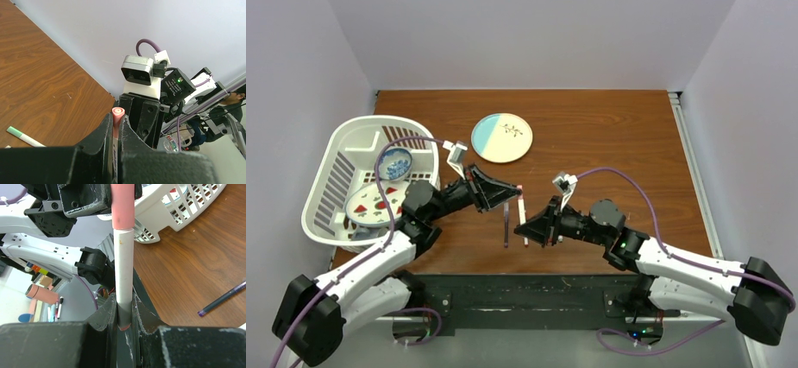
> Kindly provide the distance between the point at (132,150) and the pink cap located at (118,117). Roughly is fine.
6 centimetres
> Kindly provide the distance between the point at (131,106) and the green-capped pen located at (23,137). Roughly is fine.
28 centimetres
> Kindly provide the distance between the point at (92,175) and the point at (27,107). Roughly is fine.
41 centimetres
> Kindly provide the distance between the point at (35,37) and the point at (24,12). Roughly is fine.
23 centimetres
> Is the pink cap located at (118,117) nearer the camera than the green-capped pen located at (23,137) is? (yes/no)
Yes
